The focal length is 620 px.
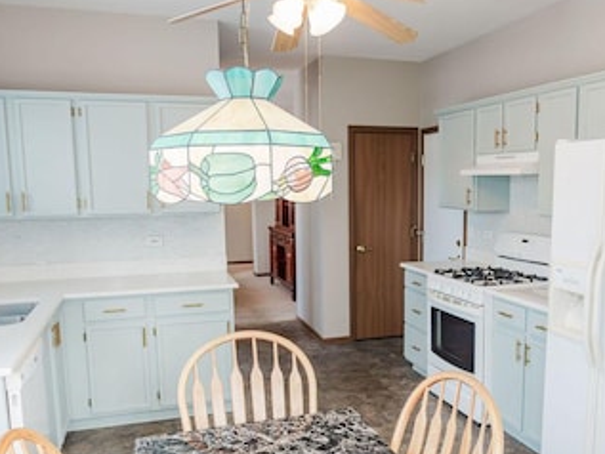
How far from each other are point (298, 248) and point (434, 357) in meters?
2.70

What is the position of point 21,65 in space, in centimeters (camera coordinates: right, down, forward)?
(-184, -106, 445)

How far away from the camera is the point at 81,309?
3958 millimetres

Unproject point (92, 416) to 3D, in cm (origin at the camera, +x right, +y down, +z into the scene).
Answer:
(-134, 124, 409)

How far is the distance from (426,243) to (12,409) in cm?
429

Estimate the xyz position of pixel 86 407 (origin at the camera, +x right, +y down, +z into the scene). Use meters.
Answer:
(-1.35, 1.16, 4.04)

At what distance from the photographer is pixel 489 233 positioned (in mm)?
4943

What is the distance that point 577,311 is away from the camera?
2822 mm

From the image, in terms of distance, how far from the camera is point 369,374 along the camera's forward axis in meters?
5.08

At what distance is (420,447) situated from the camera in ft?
6.61

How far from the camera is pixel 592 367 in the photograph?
8.74ft

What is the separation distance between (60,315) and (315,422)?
7.53 ft

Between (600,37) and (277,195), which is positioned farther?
(600,37)

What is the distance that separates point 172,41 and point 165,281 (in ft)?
5.65

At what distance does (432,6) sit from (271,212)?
6893 millimetres

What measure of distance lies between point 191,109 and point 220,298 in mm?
1286

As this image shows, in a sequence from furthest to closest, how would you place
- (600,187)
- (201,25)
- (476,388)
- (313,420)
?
(201,25) → (600,187) → (313,420) → (476,388)

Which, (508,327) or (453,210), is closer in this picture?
(508,327)

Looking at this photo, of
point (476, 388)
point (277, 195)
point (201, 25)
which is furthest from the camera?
point (201, 25)

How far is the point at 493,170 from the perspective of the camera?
422 cm

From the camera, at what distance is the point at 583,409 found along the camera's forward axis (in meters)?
2.74

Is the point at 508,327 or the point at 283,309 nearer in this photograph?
the point at 508,327

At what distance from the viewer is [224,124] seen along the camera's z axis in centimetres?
135
